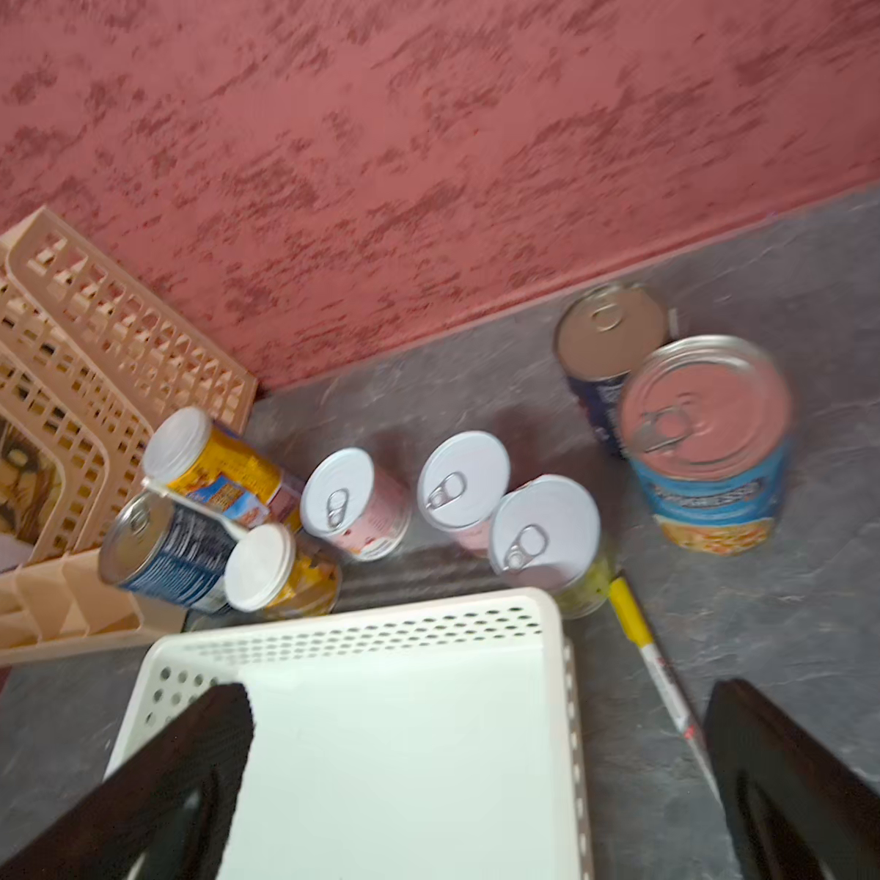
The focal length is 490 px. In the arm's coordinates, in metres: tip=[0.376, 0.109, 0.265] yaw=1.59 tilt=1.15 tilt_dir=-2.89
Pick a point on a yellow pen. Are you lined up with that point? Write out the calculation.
Yellow pen: pixel (622, 600)
Where the gripper would land if lowered straight down: (672, 787)
Error right in the picture: about -0.009 m
Error up in the picture: about 0.096 m
Picture right, in the arm's axes = (cos(yaw), sin(yaw)) = (cos(1.59), sin(1.59)) = (-0.019, 1.000)
Picture up, in the arm's axes = (-sin(yaw), cos(yaw)) = (-1.000, -0.019)
Move = error right * picture right + error up * picture up = -0.009 * (-0.019, 1.000) + 0.096 * (-1.000, -0.019) = (-0.096, -0.011) m
New position = tip + move = (0.376, 0.109) + (-0.096, -0.011) = (0.280, 0.098) m
Length of the move = sqrt((-0.096)^2 + (-0.011)^2) = 0.097 m
Lined up (within 0.02 m)? 0.097 >= 0.02, so no
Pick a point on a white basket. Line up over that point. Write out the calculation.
White basket: pixel (413, 771)
Where the gripper would land if lowered straight down: (672, 787)
Error right in the picture: about -0.169 m
Error up in the picture: about 0.009 m
Picture right, in the arm's axes = (cos(yaw), sin(yaw)) = (cos(1.59), sin(1.59)) = (-0.019, 1.000)
Picture up, in the arm's axes = (-sin(yaw), cos(yaw)) = (-1.000, -0.019)
Move = error right * picture right + error up * picture up = -0.169 * (-0.019, 1.000) + 0.009 * (-1.000, -0.019) = (-0.006, -0.169) m
New position = tip + move = (0.376, 0.109) + (-0.006, -0.169) = (0.370, -0.060) m
Length of the move = sqrt((-0.006)^2 + (-0.169)^2) = 0.169 m
Already lined up (within 0.02 m)? 0.169 >= 0.02, so no
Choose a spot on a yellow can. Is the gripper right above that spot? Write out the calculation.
Yellow can: pixel (197, 460)
Where the gripper would land if lowered straight down: (672, 787)
Error right in the picture: about -0.311 m
Error up in the picture: about 0.207 m
Picture right, in the arm's axes = (cos(yaw), sin(yaw)) = (cos(1.59), sin(1.59)) = (-0.019, 1.000)
Picture up, in the arm's axes = (-sin(yaw), cos(yaw)) = (-1.000, -0.019)
Move = error right * picture right + error up * picture up = -0.311 * (-0.019, 1.000) + 0.207 * (-1.000, -0.019) = (-0.201, -0.315) m
New position = tip + move = (0.376, 0.109) + (-0.201, -0.315) = (0.175, -0.206) m
Length of the move = sqrt((-0.201)^2 + (-0.315)^2) = 0.374 m
Lined up (within 0.02 m)? 0.374 >= 0.02, so no
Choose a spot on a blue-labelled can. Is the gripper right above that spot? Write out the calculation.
Blue-labelled can: pixel (613, 325)
Where the gripper would land if lowered straight down: (672, 787)
Error right in the picture: about 0.029 m (measured parallel to the ground, though from here the point appears left of the landing spot)
Error up in the picture: about 0.227 m
Picture right, in the arm's axes = (cos(yaw), sin(yaw)) = (cos(1.59), sin(1.59)) = (-0.019, 1.000)
Picture up, in the arm's axes = (-sin(yaw), cos(yaw)) = (-1.000, -0.019)
Move = error right * picture right + error up * picture up = 0.029 * (-0.019, 1.000) + 0.227 * (-1.000, -0.019) = (-0.228, 0.025) m
New position = tip + move = (0.376, 0.109) + (-0.228, 0.025) = (0.148, 0.134) m
Length of the move = sqrt((-0.228)^2 + 0.025^2) = 0.229 m
Lined up (within 0.02 m)? 0.229 >= 0.02, so no
